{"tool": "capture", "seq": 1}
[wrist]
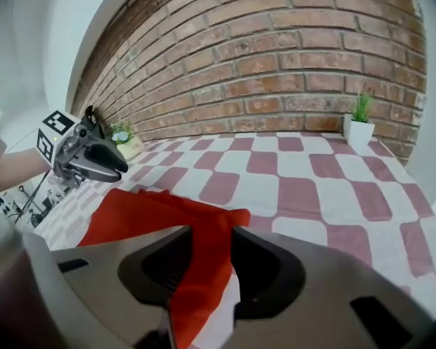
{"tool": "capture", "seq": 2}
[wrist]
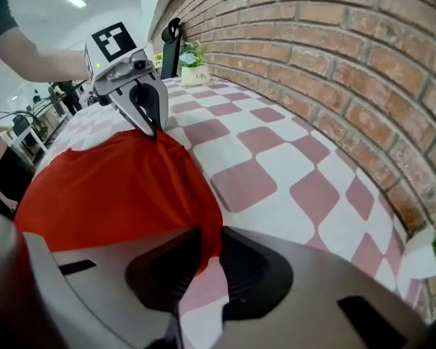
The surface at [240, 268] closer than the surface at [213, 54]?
Yes
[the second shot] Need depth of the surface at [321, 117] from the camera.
235 millimetres
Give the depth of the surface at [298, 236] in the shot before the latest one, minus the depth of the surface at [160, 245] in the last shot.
65 millimetres
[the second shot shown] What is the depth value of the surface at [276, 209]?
148 millimetres
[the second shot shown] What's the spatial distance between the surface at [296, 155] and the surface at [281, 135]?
56 millimetres
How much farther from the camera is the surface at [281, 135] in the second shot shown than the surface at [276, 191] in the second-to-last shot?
37 millimetres
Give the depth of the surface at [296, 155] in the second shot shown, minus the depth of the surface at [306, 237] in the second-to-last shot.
74 millimetres
